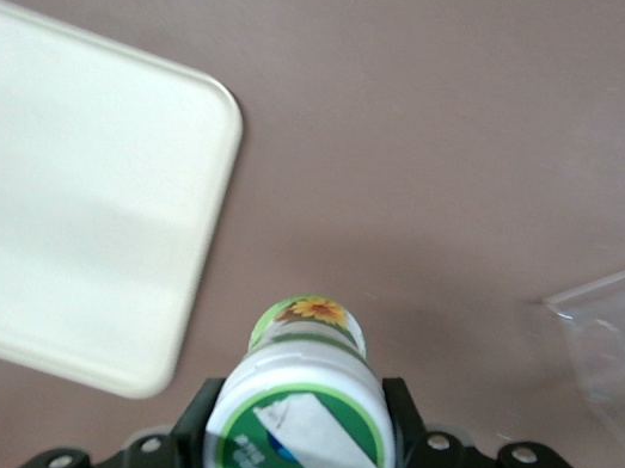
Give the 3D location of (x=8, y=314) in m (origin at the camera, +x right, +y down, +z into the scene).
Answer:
(-0.253, 0.067, 0.393)

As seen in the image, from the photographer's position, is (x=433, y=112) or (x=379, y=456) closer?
(x=379, y=456)

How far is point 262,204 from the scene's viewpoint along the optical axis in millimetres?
364

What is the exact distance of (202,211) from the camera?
36.5 cm

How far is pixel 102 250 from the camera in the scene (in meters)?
0.377

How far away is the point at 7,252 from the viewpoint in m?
0.382

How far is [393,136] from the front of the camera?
347 millimetres

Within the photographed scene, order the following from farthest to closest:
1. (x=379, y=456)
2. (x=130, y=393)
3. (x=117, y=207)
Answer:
(x=130, y=393), (x=117, y=207), (x=379, y=456)

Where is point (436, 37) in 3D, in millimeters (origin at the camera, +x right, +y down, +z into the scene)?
(91, -144, 331)

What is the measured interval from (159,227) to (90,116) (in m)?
0.098

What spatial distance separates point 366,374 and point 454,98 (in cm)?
26.5

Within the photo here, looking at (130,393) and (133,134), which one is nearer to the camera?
(133,134)

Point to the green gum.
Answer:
(298, 438)

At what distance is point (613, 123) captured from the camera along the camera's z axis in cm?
33.4

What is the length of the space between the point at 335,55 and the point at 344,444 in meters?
0.286

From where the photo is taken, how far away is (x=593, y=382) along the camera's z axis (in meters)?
0.376

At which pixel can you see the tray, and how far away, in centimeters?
[68,213], 37.3 centimeters

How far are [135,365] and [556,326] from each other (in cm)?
35.3

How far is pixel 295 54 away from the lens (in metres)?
0.340
